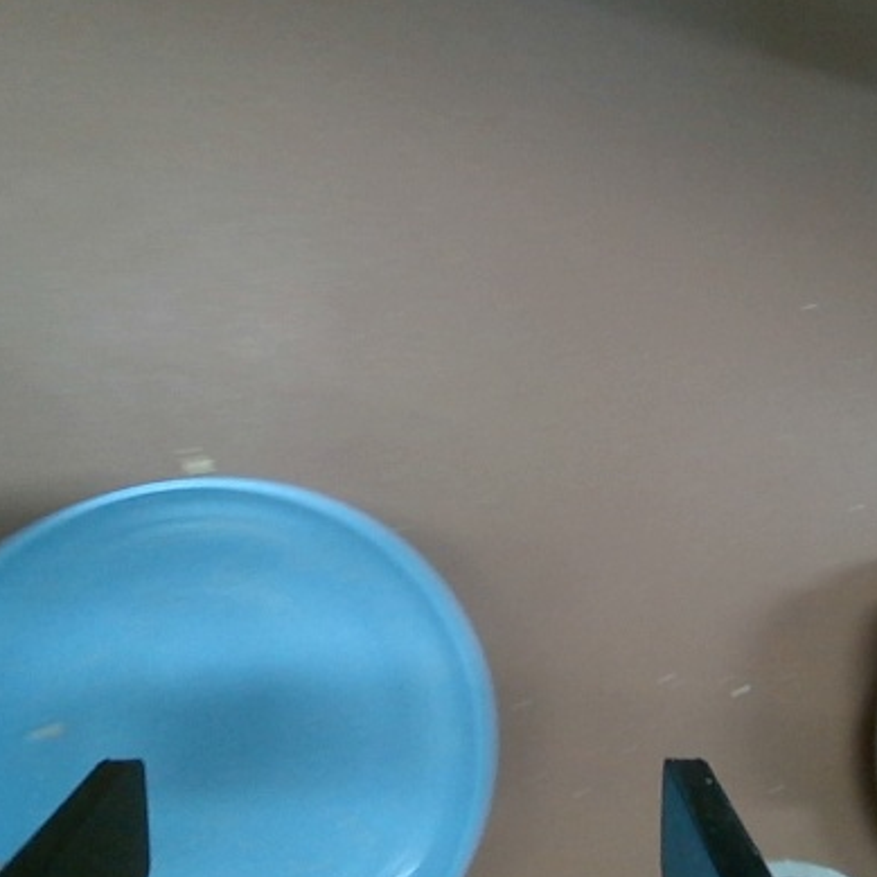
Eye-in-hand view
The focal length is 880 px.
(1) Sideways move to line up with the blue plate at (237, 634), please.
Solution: left 70 millimetres
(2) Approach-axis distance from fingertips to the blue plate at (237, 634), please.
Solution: ~143 millimetres
